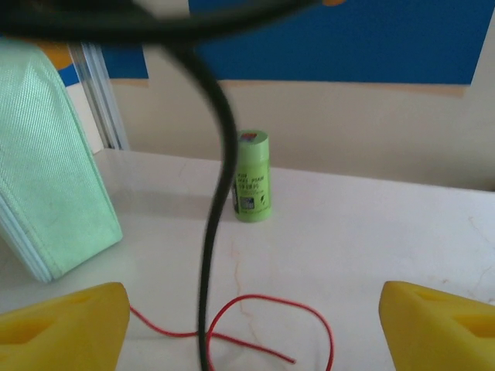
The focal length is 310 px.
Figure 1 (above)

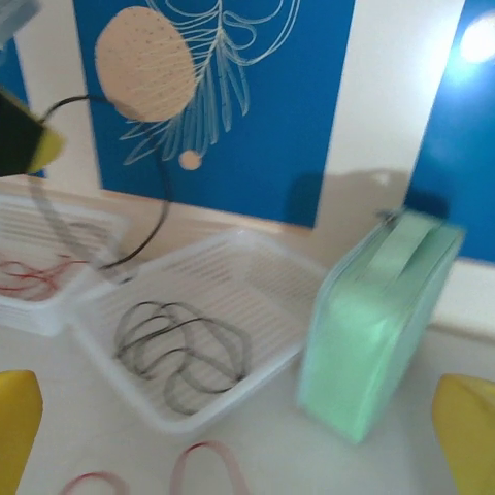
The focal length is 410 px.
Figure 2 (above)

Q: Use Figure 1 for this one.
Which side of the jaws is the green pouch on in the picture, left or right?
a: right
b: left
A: b
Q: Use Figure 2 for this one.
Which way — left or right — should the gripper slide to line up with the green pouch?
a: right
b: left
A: a
